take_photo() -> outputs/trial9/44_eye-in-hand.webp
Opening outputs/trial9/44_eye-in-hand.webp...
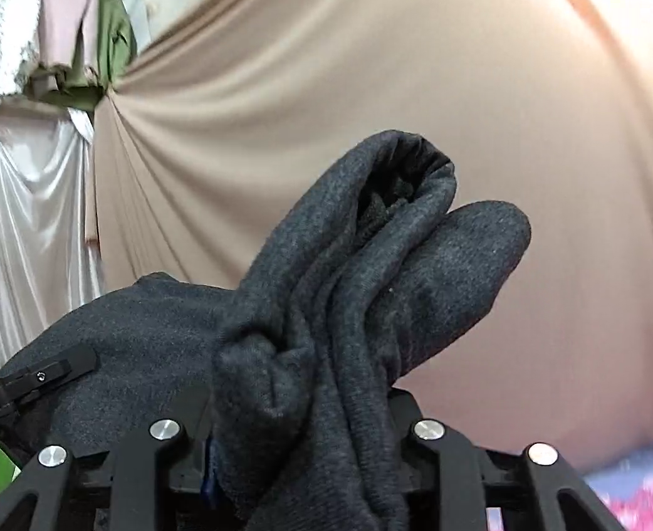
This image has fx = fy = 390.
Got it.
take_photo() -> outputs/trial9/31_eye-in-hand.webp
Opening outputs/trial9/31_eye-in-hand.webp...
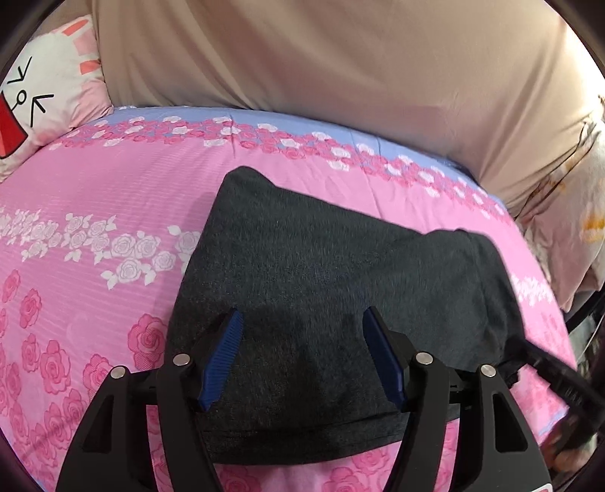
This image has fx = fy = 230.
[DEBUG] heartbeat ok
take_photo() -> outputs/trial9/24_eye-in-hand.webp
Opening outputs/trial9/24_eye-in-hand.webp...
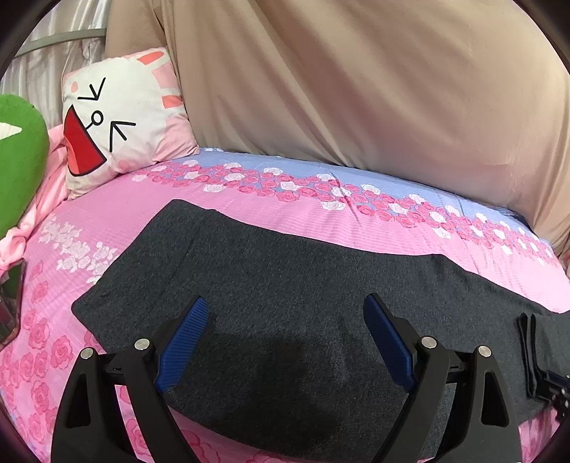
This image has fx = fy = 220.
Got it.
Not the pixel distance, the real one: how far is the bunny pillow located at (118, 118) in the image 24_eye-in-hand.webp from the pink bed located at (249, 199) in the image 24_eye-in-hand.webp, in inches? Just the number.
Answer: 14.1
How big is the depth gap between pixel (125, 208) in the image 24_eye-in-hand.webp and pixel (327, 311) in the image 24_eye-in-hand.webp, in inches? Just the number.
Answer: 4.4
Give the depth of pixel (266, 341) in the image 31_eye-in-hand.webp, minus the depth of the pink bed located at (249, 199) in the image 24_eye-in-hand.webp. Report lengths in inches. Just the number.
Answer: -7.9
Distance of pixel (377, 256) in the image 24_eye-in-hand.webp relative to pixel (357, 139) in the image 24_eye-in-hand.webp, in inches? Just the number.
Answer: 11.6
